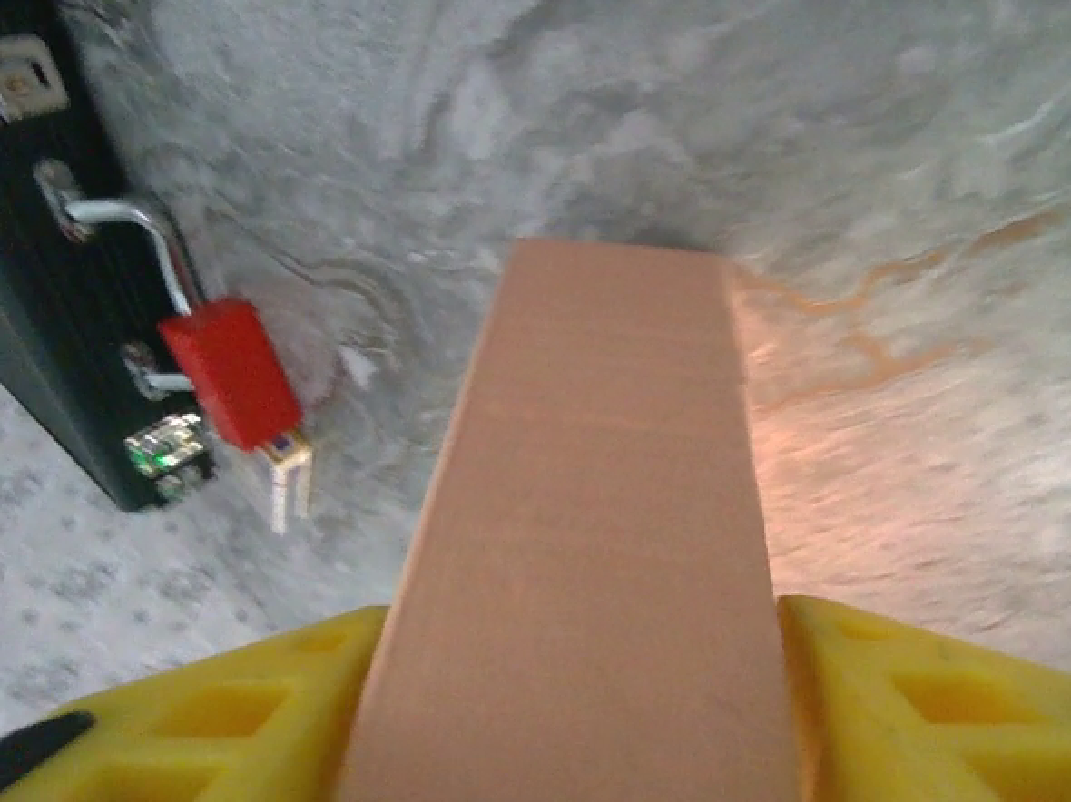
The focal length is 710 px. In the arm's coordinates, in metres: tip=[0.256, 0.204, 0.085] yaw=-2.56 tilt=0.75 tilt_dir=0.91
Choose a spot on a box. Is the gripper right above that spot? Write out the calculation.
Box: pixel (578, 648)
Spot straight below the gripper: (828, 381)
Error right in the picture ≈ 0.007 m (measured parallel to the ground, though from here the point appears left of the landing spot)
Error up in the picture ≈ 0.017 m (measured parallel to the ground, though from here the point appears below the landing spot)
Picture right, in the arm's axes = (cos(yaw), sin(yaw)) = (cos(-2.56), sin(-2.56)) = (-0.836, -0.549)
Picture up, in the arm's axes = (-sin(yaw), cos(yaw)) = (0.549, -0.836)
Move = error right · picture right + error up · picture up = 0.007 · (-0.836, -0.549) + 0.017 · (0.549, -0.836) = (0.003, -0.018) m
New position = tip + move = (0.256, 0.204) + (0.003, -0.018) = (0.259, 0.186) m
Length of the move = √(0.003² + (-0.018)²) = 0.018 m
Lined up (within 0.02 m)? 0.018 < 0.02, so yes
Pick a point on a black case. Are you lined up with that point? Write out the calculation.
Black case: pixel (75, 298)
Spot straight below the gripper: (828, 381)
Error right in the picture ≈ -0.319 m
Error up in the picture ≈ -0.082 m (measured parallel to the ground, though from here the point appears above the landing spot)
Picture right, in the arm's axes = (cos(yaw), sin(yaw)) = (cos(-2.56), sin(-2.56)) = (-0.836, -0.549)
Picture up, in the arm's axes = (-sin(yaw), cos(yaw)) = (0.549, -0.836)
Move = error right · picture right + error up · picture up = -0.319 · (-0.836, -0.549) + (-0.082) · (0.549, -0.836) = (0.222, 0.244) m
New position = tip + move = (0.256, 0.204) + (0.222, 0.244) = (0.478, 0.448) m
Length of the move = √(0.222² + 0.244²) = 0.330 m
Lined up (within 0.02 m)? 0.330 ≥ 0.02, so no
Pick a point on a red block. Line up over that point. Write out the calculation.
Red block: pixel (220, 343)
Spot straight below the gripper: (828, 381)
Error right in the picture ≈ -0.236 m
Error up in the picture ≈ -0.084 m (measured parallel to the ground, though from here the point appears above the landing spot)
Picture right, in the arm's axes = (cos(yaw), sin(yaw)) = (cos(-2.56), sin(-2.56)) = (-0.836, -0.549)
Picture up, in the arm's axes = (-sin(yaw), cos(yaw)) = (0.549, -0.836)
Move = error right · picture right + error up · picture up = -0.236 · (-0.836, -0.549) + (-0.084) · (0.549, -0.836) = (0.151, 0.200) m
New position = tip + move = (0.256, 0.204) + (0.151, 0.200) = (0.407, 0.404) m
Length of the move = √(0.151² + 0.200²) = 0.251 m
Already lined up (within 0.02 m)? 0.251 ≥ 0.02, so no
